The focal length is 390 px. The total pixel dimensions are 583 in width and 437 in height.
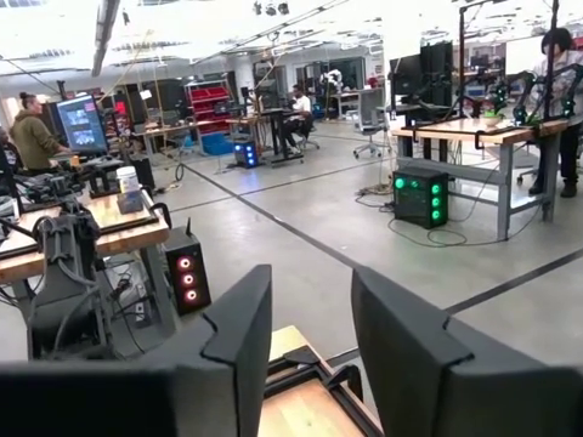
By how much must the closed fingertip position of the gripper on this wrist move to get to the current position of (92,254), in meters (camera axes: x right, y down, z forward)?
(-0.294, 0.034, 0.451)

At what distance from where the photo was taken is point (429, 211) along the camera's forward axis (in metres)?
3.440

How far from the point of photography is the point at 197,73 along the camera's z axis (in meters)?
5.635

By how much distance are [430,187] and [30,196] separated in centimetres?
293.5

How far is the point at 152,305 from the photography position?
2.307 m

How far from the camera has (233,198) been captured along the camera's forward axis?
197.34 inches

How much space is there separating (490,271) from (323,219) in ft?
5.506

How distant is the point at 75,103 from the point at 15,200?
3.164 ft

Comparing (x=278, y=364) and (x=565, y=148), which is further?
(x=565, y=148)

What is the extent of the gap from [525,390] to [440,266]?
295.5cm

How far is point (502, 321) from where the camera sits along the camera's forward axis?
2.166 m

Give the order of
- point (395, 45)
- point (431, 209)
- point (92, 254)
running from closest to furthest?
point (92, 254) < point (431, 209) < point (395, 45)

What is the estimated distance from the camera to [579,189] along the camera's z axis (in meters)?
3.837

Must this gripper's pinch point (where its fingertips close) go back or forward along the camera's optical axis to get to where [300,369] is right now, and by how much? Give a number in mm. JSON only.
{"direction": "forward", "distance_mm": 697}

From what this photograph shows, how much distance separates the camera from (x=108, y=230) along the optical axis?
180.8 centimetres

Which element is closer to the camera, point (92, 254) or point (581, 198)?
point (92, 254)

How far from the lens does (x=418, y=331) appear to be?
69 mm

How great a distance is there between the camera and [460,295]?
2434mm

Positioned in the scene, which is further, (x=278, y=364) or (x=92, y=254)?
(x=278, y=364)

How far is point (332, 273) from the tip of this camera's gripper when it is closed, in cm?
283.0

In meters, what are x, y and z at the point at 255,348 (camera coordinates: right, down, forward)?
(-0.007, 0.025, 0.076)

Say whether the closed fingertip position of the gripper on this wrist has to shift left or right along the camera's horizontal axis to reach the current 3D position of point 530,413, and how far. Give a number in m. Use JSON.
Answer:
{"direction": "right", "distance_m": 0.019}

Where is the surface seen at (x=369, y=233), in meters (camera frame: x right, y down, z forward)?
(0.685, 0.133, 3.504)

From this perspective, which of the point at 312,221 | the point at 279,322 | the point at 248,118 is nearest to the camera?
the point at 279,322

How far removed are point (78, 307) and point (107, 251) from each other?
1.384m

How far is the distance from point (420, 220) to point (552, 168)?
3.670ft

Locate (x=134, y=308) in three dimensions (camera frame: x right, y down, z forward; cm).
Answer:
(-96.0, 55.2, 237.6)
